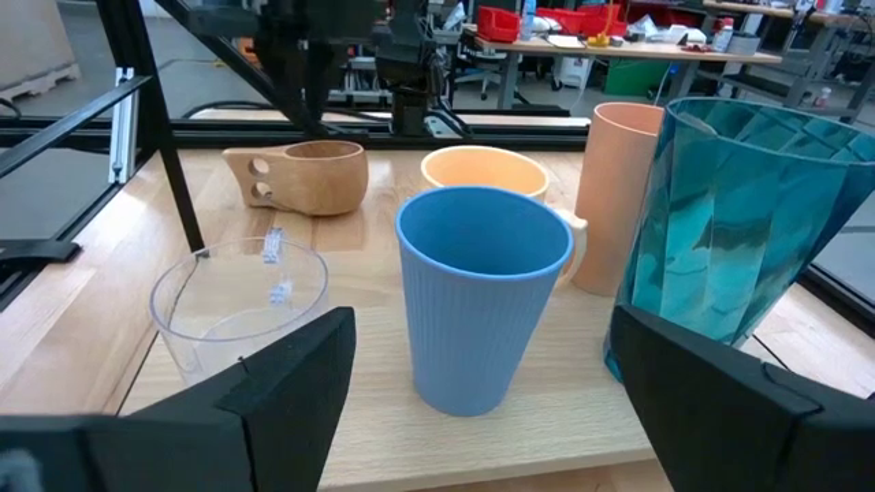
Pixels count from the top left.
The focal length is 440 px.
If you widened the canvas to add room next to the tan mug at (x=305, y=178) on the side away from the blue cup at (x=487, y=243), which edge would you extend, right or left? Return JSON. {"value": "left"}
If the camera focused exactly on the blue cup, would the tan mug be blurred because it lies in front of the focus or behind the focus? Return JSON. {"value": "behind the focus"}
Which half of the picture would contain the tan mug, left or right, after a flip that keeps the top and bottom edges where they are? Return JSON. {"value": "right"}
Does the tan mug miss out on being the more distant of it and the blue cup from the lens? Return JSON. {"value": "no"}
